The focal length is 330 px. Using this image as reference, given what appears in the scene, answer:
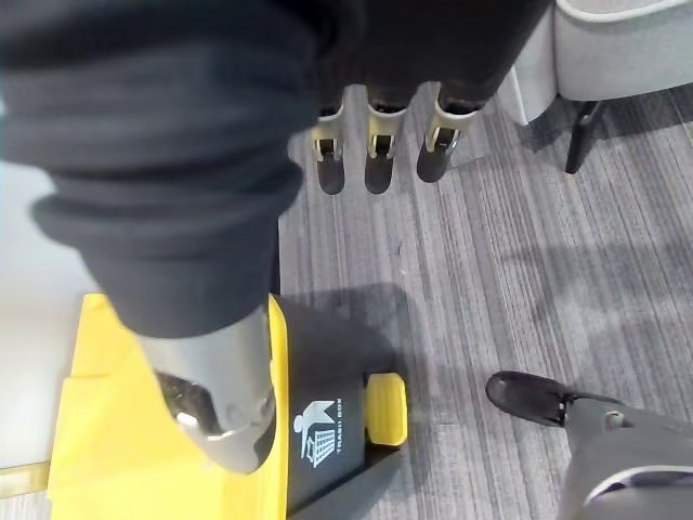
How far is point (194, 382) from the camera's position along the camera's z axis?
7.2 cm

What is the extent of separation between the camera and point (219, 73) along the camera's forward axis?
45mm

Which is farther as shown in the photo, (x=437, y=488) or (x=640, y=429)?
(x=437, y=488)

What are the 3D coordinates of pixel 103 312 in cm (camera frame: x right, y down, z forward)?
(-33.5, 5.6, 46.8)

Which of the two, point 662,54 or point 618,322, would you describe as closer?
point 662,54

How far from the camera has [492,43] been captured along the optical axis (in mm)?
72

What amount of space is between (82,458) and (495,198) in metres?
0.76

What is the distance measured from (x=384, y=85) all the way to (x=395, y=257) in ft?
2.13

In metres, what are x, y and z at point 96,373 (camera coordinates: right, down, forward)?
(-0.308, 0.128, 0.418)

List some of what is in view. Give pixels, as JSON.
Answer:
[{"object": "trash can", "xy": [109, 434]}]

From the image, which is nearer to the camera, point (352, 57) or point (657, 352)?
point (352, 57)

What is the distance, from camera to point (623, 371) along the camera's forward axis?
497 mm

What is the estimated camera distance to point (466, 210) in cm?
67.2

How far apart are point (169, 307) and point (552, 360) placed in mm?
635

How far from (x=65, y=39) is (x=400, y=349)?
2.215ft

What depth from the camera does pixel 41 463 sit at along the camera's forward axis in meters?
0.39

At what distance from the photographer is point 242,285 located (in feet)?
0.21

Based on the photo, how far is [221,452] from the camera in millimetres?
90
